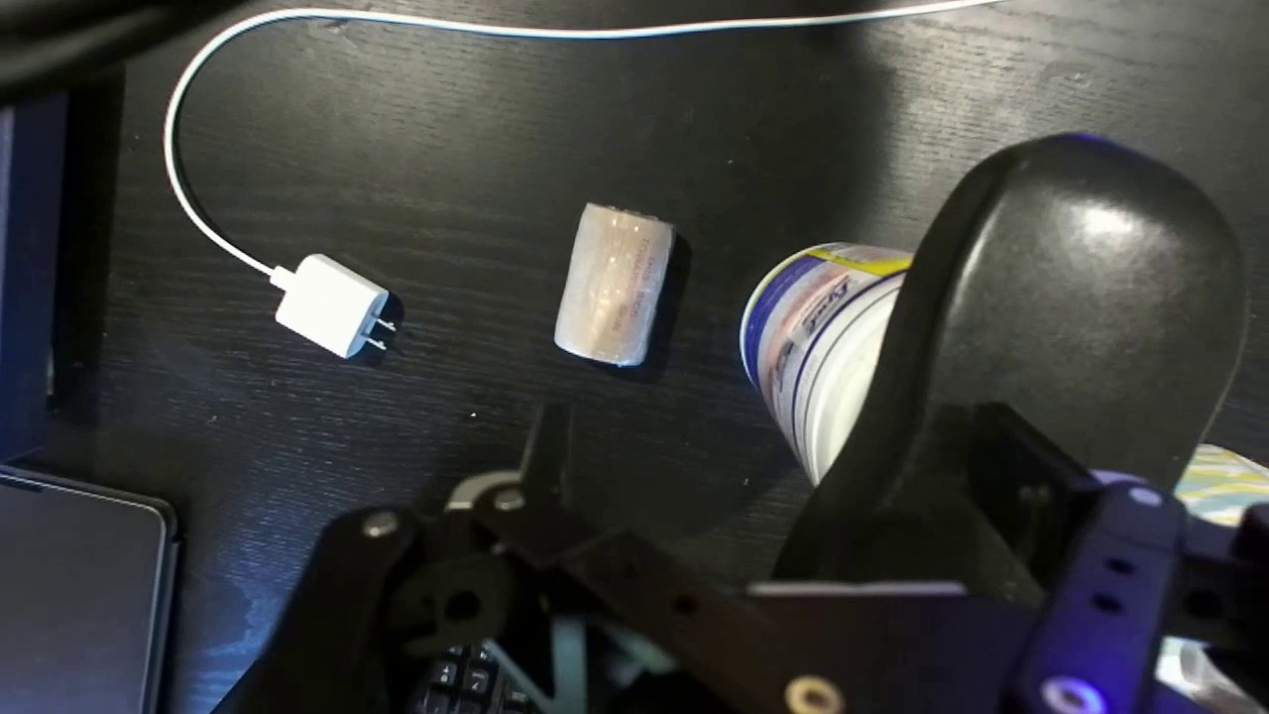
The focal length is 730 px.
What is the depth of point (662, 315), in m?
0.422
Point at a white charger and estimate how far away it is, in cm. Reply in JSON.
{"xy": [330, 305], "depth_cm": 39.7}
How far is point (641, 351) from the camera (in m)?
0.396
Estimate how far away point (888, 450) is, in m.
0.167
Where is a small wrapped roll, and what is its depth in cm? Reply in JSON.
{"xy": [614, 285], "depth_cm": 37.2}
